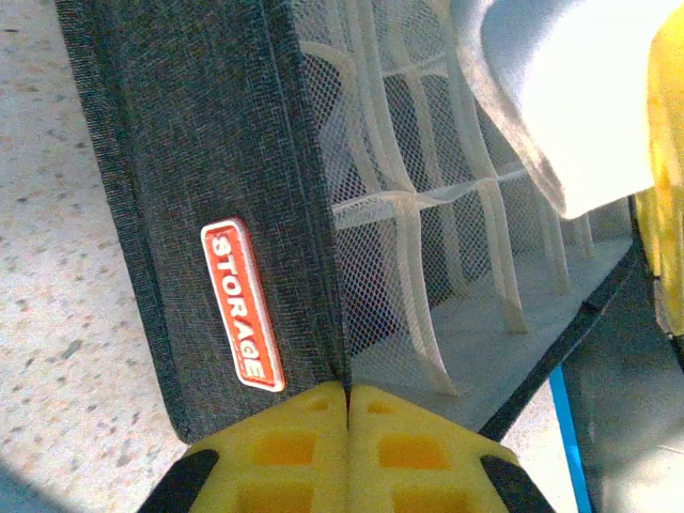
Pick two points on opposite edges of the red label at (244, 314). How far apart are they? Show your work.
True size ~ 4.6 cm
Endpoints: (220, 223), (265, 389)
Size in pixels = sqrt((265 - 220)**2 + (389 - 223)**2) = 172 px
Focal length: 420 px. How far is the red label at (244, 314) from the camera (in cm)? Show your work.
Distance from the camera = focal length * true size / size in pixels = 420 * 4.6 / 172 = 11.2 cm
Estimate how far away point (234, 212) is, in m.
0.11
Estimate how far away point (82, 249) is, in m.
0.14
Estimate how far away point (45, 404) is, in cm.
13.2
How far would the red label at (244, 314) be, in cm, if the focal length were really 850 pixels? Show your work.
Distance from the camera = focal length * true size / size in pixels = 850 * 4.6 / 172 = 22.7 cm
